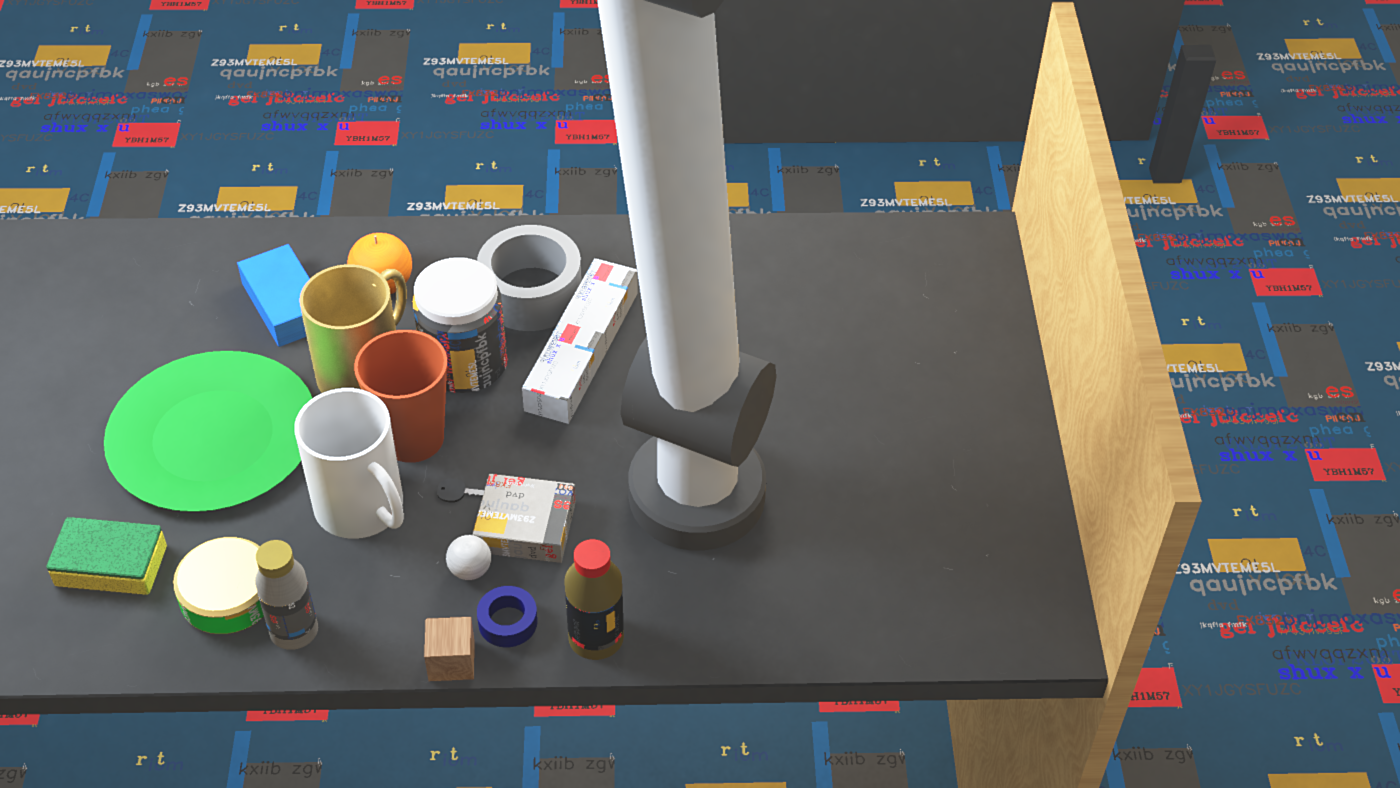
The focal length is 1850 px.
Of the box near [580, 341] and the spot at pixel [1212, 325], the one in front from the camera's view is the box near [580, 341].
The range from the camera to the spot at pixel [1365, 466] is 2.8 m.
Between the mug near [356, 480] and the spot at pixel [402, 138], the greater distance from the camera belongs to the spot at pixel [402, 138].
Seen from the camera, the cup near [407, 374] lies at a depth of 1.7 m.
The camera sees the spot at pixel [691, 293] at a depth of 1.4 m.
